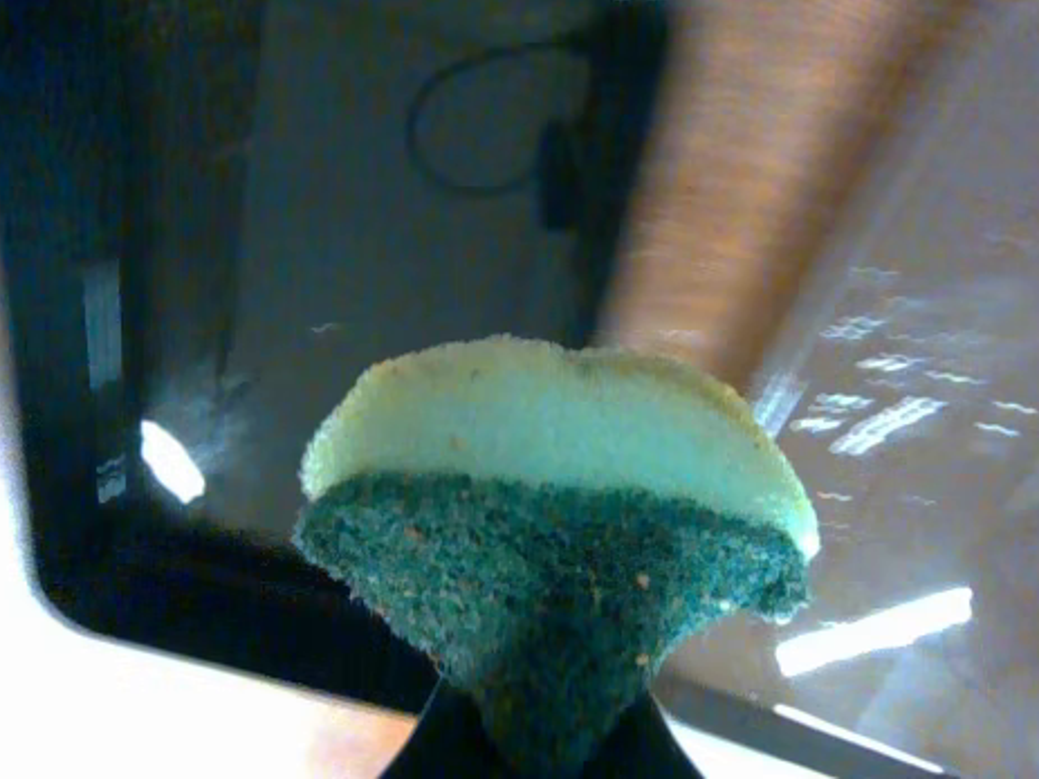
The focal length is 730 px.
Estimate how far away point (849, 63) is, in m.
0.21
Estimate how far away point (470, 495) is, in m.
0.07
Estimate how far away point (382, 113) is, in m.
0.23
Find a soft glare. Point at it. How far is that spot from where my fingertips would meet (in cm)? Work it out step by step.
Where the fingertips would meet: at (540, 633), depth ≈ 9.5 cm
Soft glare: at (167, 456), depth ≈ 28.3 cm
Forward = object depth − fingertip depth = 28.3 − 9.5 = 18.8 cm
Right of the fingertips ≈ -14.8 cm
Down from the fingertips ≈ -0.2 cm
Total distance = √(forward² + right² + down²) = √(18.8² + (-14.8)² + (-0.2)²) = 23.9 cm
